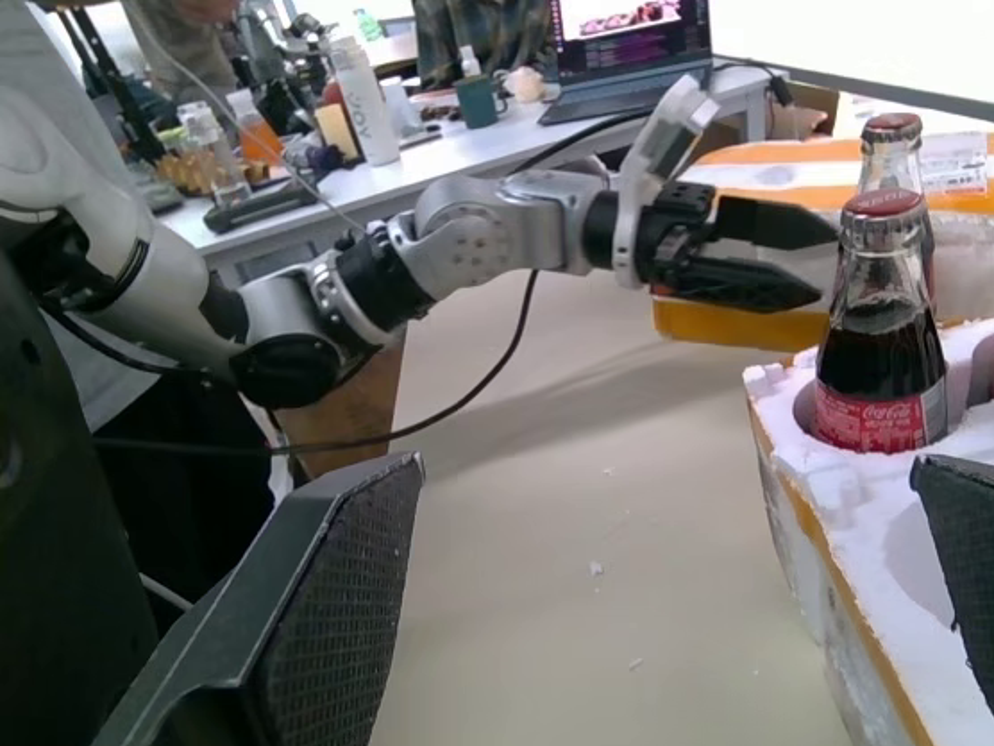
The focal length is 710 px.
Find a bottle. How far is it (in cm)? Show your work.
Pixel: (880, 385)
Edges: (880, 190), (880, 451)
Size in pixels = 451 - 190 = 261 px
Physical size ≈ 9.7 cm
Depth = focal length · physical size / size in pixels = 710 · 9.7 / 261 = 26.4 cm
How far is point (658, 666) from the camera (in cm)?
34.0
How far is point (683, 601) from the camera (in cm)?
36.7
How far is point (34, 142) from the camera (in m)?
0.322
